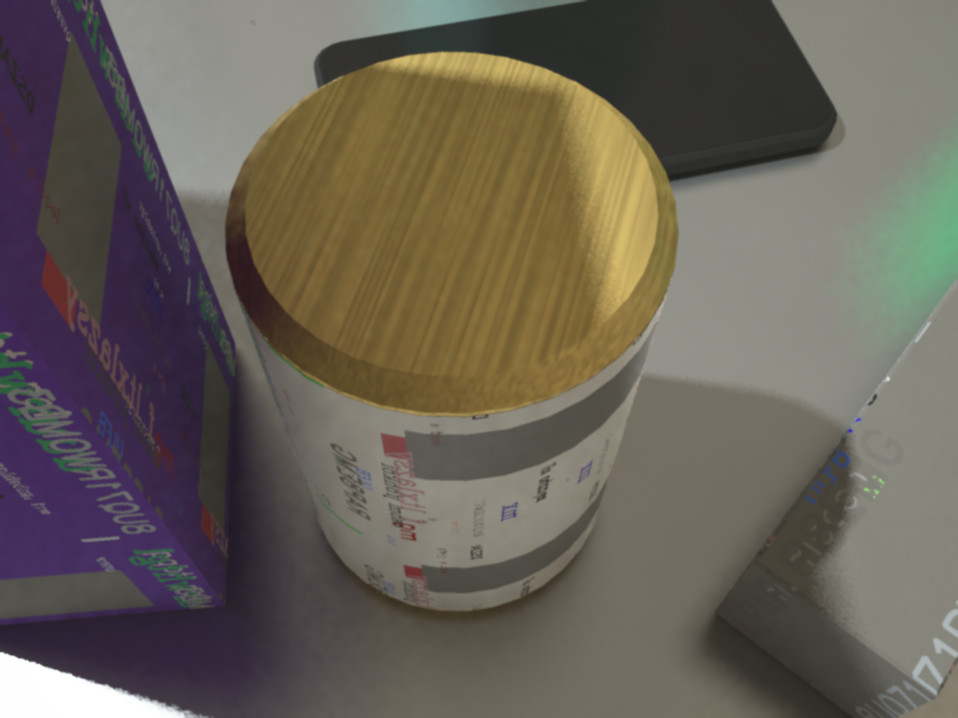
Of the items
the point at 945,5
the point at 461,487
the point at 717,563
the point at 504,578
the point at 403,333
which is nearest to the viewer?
the point at 403,333

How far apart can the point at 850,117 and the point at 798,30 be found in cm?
4.1

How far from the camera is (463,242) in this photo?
0.153 metres

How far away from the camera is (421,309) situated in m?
0.147

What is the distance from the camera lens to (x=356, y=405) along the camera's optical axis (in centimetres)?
14.6

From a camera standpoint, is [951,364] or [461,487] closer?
[461,487]

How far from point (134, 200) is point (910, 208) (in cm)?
22.7

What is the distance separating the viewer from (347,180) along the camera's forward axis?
6.27 inches

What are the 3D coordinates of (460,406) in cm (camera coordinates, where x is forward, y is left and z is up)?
(14.2, 0.3, -0.7)

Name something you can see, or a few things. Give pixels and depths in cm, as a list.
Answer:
- can (453,313): 14.6 cm

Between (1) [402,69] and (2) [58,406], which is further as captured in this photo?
(1) [402,69]

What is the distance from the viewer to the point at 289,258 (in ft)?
0.496

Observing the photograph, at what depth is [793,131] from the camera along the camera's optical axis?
30.3 centimetres

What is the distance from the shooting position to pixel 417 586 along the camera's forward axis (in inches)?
8.55

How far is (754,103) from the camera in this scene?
308 mm

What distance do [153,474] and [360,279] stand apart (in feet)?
0.206

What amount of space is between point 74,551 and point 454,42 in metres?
0.203

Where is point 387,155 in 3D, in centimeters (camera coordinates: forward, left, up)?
(16.2, 1.5, 3.4)
